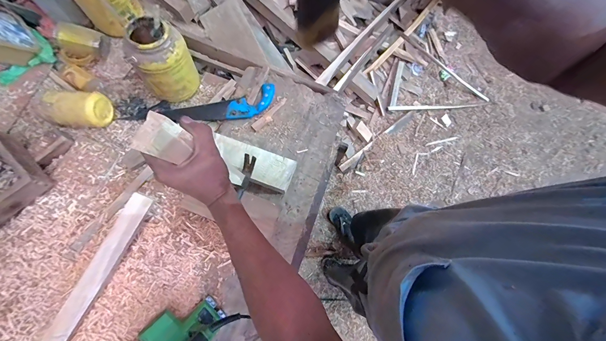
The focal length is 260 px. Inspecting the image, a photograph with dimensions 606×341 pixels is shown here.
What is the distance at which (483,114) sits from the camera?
68.36 inches

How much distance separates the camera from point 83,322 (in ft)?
1.919

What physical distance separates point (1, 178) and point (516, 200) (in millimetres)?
1019

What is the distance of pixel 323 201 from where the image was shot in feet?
4.908

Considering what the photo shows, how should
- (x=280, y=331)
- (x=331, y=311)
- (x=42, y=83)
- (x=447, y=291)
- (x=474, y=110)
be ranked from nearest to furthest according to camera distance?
(x=447, y=291)
(x=280, y=331)
(x=42, y=83)
(x=331, y=311)
(x=474, y=110)

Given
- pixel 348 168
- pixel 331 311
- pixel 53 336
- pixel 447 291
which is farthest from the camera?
pixel 348 168

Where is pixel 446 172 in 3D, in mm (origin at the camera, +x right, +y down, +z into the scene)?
(897, 13, 1613)

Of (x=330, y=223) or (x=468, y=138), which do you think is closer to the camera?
(x=330, y=223)

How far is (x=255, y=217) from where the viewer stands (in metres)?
0.710

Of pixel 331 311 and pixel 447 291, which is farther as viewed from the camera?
pixel 331 311

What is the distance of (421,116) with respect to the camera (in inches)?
66.52

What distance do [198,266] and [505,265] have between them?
2.238 ft

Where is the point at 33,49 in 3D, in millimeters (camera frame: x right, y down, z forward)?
(-759, -341, 730)

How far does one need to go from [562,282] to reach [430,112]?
1729mm

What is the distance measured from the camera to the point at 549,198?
0.832 feet

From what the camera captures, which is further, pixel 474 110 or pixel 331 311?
pixel 474 110

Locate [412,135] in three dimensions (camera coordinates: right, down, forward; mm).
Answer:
(706, -224, 1671)

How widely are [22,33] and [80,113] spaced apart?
33.5 centimetres

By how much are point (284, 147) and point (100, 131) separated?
54.2 cm

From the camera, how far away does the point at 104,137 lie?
754mm

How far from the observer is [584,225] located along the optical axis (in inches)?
7.57

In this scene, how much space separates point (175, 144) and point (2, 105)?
0.807 meters

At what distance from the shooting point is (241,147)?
29.14 inches
